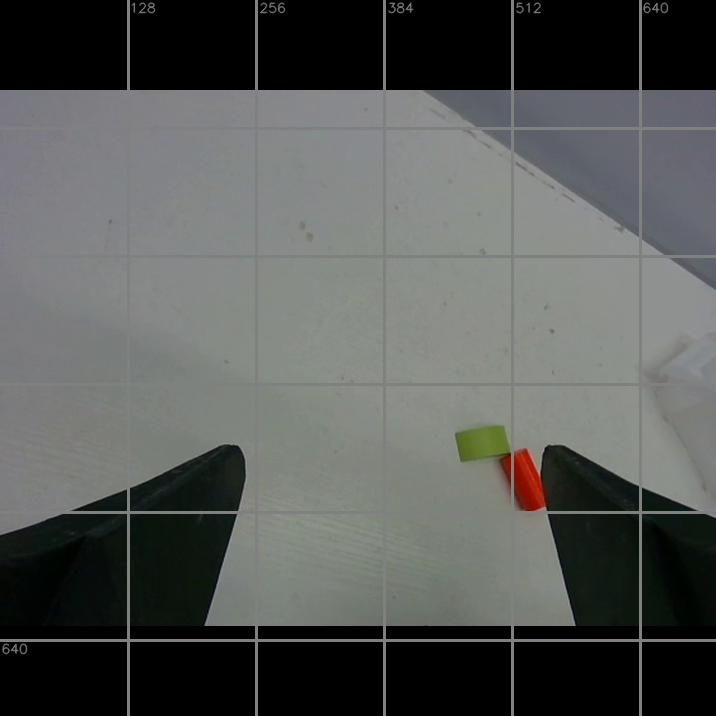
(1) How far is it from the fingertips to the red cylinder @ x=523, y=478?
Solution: Something like 29.7 cm.
